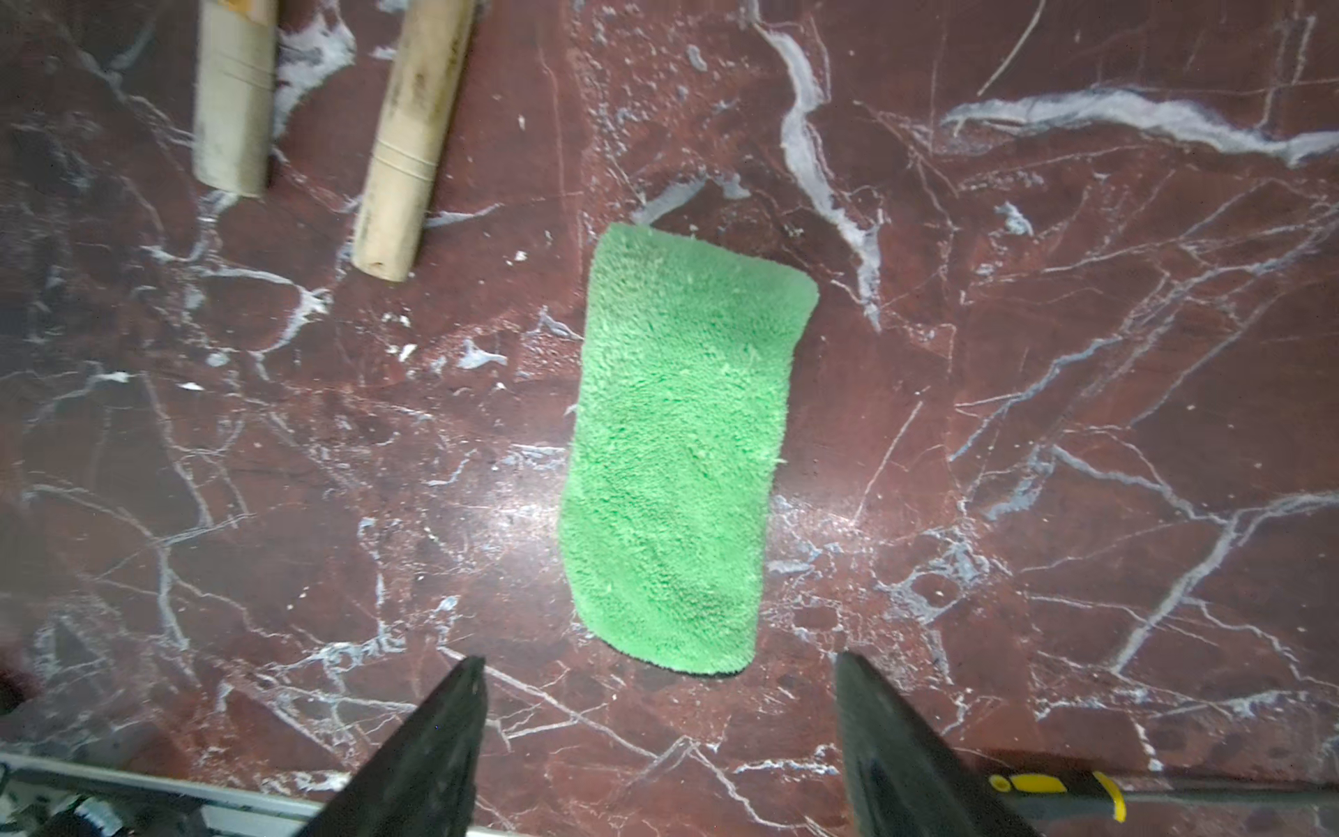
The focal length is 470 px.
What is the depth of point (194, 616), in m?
0.321
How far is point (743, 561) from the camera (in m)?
0.174
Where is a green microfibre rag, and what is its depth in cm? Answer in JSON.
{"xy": [694, 315], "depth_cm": 15.8}
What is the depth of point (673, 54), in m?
0.185
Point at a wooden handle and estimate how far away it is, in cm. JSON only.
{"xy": [434, 36], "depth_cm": 17.9}
